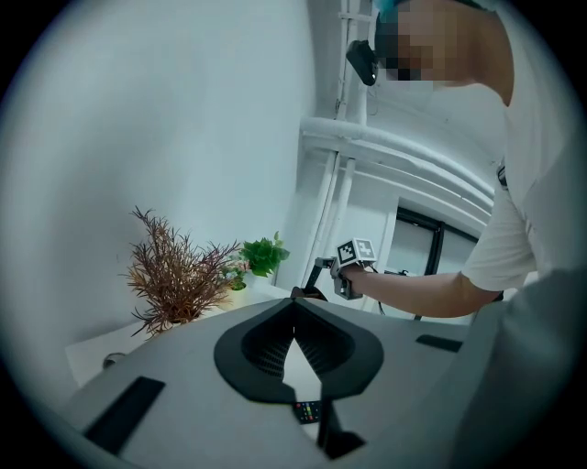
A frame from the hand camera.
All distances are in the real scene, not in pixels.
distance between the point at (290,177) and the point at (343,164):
61.6 centimetres
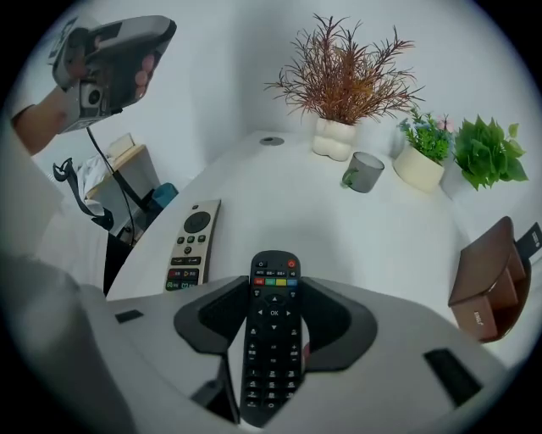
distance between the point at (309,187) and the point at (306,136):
26.1 centimetres
